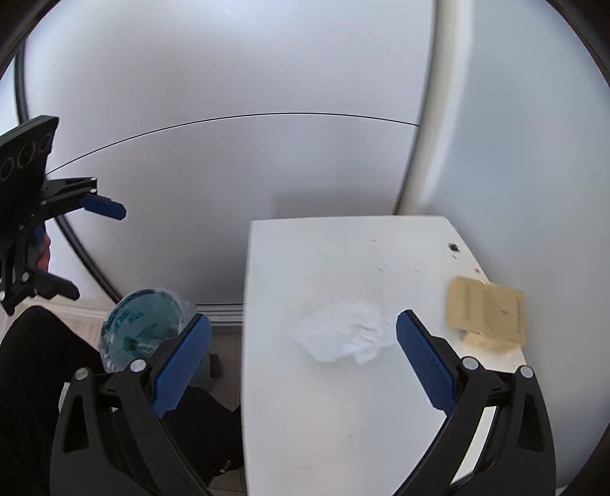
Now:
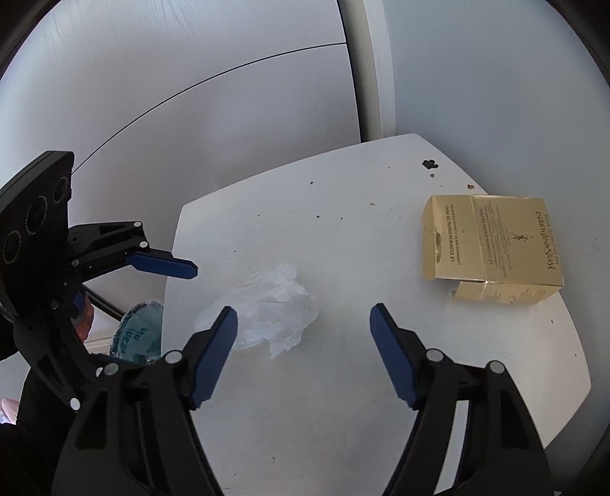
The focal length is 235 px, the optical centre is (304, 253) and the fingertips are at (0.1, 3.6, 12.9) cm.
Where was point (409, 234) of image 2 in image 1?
[438, 297]
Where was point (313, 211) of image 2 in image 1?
[376, 264]
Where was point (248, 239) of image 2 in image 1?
[326, 273]
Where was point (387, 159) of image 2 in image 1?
[426, 236]
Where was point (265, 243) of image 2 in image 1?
[342, 280]
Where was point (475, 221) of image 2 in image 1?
[481, 297]
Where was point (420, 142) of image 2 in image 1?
[448, 226]
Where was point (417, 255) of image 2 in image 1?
[441, 311]
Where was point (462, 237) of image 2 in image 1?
[472, 305]
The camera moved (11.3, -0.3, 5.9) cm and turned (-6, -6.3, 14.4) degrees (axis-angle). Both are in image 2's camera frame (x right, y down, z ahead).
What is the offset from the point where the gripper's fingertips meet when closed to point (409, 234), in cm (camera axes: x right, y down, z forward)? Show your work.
In image 1: (438, 297)
Lens distortion: too large to triangulate
Depth ≈ 17.5 cm
Right of the camera ≈ 8.5 cm
Down from the camera ≈ -1.5 cm
From the fingertips = (right, down, depth) - fingertips = (8.5, -1.5, 17.5) - (0.1, 3.6, 12.9) = (8.4, -5.1, 4.6) cm
Between the fingers? no
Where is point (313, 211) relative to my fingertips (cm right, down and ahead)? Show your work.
In image 1: (376, 264)
Lens distortion: small
With the camera's turn undone = (376, 264) rotated by (6, 6.3, -14.4) degrees = (403, 217)
Disparity in x = 403 - 313 = 90 px
Pixels from centre = 403 - 304 = 99 px
Depth = (focal length × move right - pixels from centre × move ahead) / disparity = (235 × 11.3 - 99 × 5.9) / 90 = (2655.5 - 584.1) / 90 = 2071.4 / 90 = 23.0 cm
Right of the camera = (x - centre x) × depth / focal length = (313 - 304) × 23.0 / 235 = 0.9 cm
Down from the camera = (y - centre y) × depth / focal length = (211 - 253) × 23.0 / 235 = -4.1 cm
From the fingertips = (right, down, depth) - fingertips = (0.9, -4.1, 23.0) - (0.1, 3.6, 12.9) = (0.8, -7.7, 10.1) cm
Between the fingers? no
